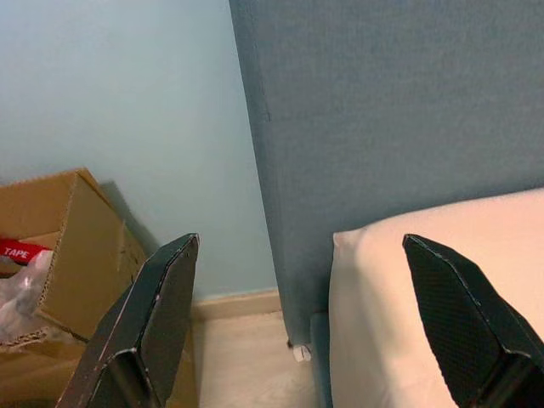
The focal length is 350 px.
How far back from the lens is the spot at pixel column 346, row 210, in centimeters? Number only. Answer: 34.5
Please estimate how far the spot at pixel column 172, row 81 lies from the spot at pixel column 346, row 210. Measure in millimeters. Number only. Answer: 225
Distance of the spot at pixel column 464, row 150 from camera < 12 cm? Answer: no
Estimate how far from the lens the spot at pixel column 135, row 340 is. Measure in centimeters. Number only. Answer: 6.6
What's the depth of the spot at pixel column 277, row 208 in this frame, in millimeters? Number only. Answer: 345
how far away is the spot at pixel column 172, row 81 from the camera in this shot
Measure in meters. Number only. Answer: 0.361
